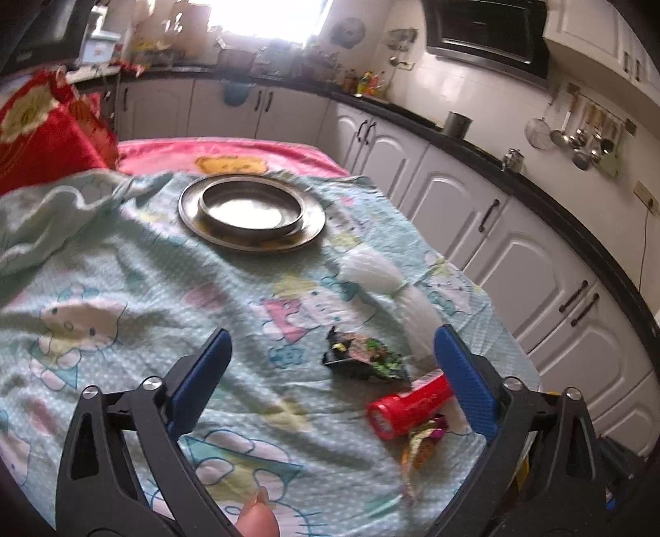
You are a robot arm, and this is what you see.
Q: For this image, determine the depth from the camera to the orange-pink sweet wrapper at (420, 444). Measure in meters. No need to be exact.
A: That's 0.14 m.
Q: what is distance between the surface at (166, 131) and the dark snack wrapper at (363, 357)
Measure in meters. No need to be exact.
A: 1.45 m
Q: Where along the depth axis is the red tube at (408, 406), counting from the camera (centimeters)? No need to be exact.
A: 16 cm or so.
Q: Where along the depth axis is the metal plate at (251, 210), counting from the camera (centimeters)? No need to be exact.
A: It's roughly 32 cm from the lens.
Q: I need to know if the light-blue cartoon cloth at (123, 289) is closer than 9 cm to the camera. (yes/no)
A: no
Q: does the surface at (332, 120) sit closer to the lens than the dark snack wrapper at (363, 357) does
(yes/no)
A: no
